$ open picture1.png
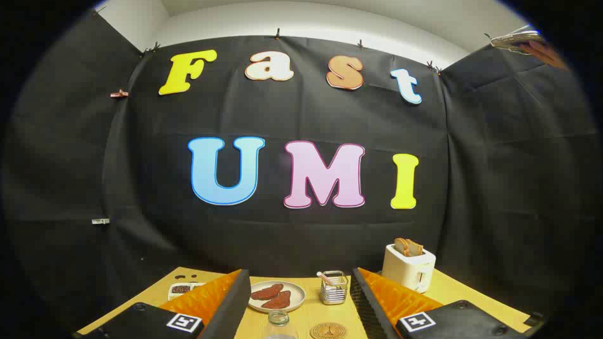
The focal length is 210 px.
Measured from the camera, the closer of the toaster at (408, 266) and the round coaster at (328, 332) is the round coaster.
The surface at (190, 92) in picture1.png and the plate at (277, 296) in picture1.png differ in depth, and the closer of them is the plate at (277, 296) in picture1.png.
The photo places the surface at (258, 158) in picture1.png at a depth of 32.2 inches.
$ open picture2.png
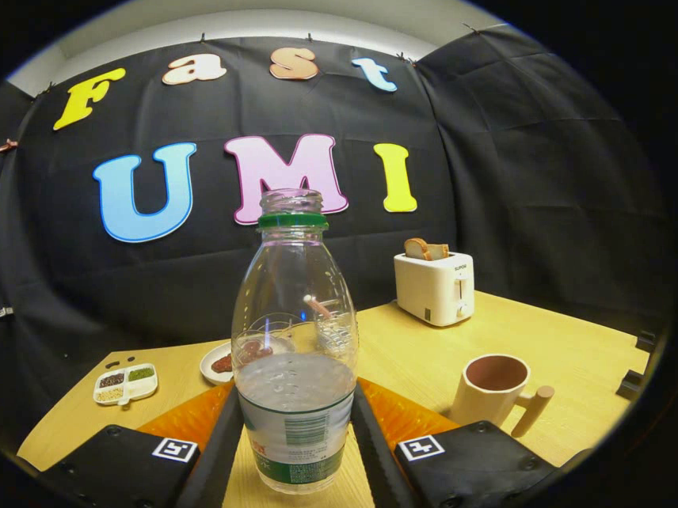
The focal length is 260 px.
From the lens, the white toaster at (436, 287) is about 20.9 inches away.
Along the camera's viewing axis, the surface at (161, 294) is 22.3 inches out.
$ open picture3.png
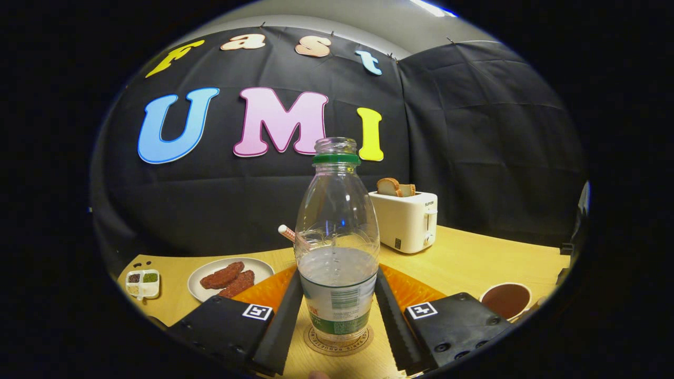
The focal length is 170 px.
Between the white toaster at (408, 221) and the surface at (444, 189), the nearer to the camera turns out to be the white toaster at (408, 221).
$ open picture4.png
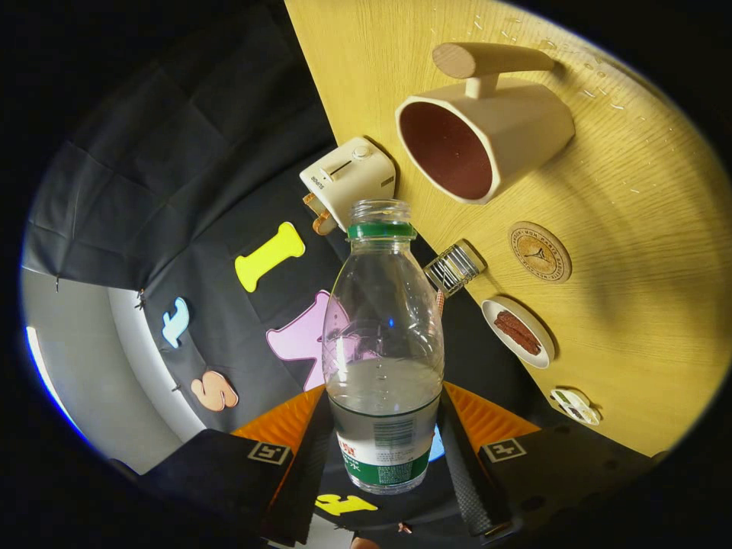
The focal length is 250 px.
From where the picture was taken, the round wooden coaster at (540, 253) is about 9.9 inches away.
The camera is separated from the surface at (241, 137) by 28.8 inches.
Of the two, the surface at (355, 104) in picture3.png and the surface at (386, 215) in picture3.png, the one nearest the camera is the surface at (386, 215) in picture3.png.
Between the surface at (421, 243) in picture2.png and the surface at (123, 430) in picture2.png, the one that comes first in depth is the surface at (123, 430) in picture2.png.
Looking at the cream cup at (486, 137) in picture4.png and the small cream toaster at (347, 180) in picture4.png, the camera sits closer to the cream cup.
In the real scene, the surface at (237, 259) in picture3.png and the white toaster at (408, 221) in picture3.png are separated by 16.8 inches, point to point.
